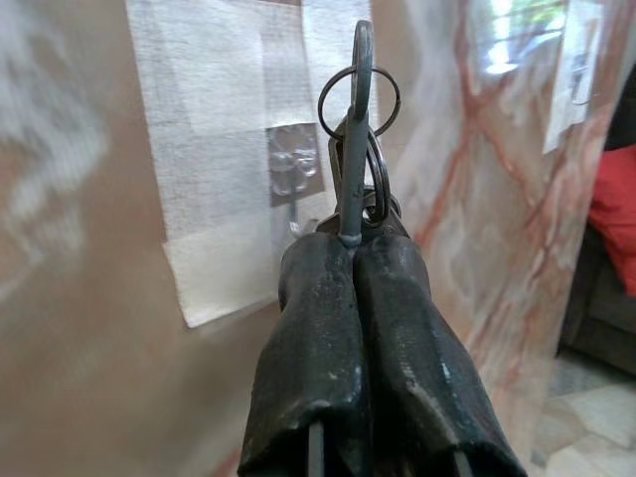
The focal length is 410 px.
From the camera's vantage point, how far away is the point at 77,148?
0.090 m

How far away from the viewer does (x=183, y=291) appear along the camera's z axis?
0.387 ft

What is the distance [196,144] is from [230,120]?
12mm

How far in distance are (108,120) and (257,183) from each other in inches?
1.80

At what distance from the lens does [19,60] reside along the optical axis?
7.9 centimetres

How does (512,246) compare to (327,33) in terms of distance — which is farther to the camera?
(512,246)

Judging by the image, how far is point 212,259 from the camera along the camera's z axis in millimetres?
122

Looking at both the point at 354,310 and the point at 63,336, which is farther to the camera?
the point at 63,336

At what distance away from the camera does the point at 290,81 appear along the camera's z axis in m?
0.125

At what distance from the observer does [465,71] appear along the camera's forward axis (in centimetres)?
19.7

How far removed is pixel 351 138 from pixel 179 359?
0.084m

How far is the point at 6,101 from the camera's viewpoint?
7.9 centimetres

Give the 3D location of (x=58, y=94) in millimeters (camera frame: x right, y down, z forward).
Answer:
(-56, -32, 85)

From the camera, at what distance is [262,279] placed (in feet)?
0.451

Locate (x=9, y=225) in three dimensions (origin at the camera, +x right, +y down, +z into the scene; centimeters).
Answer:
(-6.6, -0.4, 8.5)

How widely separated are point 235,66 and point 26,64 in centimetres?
4.8

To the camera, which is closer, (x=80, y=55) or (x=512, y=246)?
(x=80, y=55)
